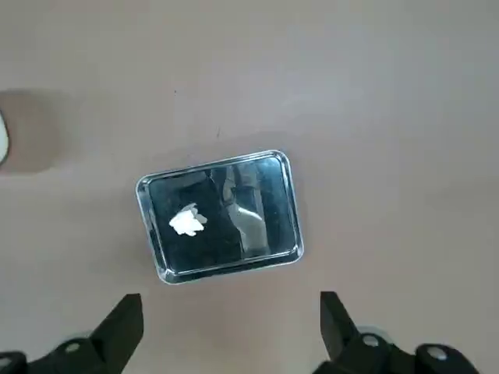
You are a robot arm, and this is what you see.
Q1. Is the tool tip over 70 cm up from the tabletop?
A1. no

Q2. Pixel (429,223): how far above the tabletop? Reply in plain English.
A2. Pixel (429,223) is 0.0 cm above the tabletop.

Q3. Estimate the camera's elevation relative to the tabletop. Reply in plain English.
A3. The lens's height over the tabletop is 52.1 cm.

